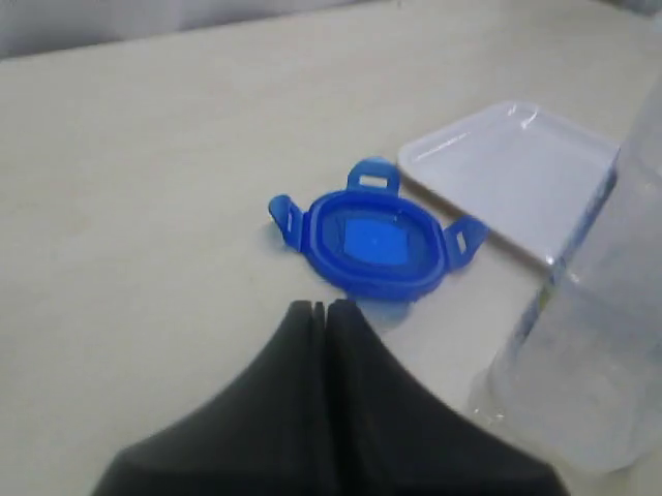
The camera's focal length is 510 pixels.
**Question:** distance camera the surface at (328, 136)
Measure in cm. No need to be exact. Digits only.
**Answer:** 38

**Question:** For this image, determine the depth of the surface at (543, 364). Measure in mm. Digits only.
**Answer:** 205

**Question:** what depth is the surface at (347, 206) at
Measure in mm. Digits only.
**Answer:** 305

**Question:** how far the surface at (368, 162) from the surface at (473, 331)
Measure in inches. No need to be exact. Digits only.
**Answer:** 5

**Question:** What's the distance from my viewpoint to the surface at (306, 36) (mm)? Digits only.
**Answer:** 527

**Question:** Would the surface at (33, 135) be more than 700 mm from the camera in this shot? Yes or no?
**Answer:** No

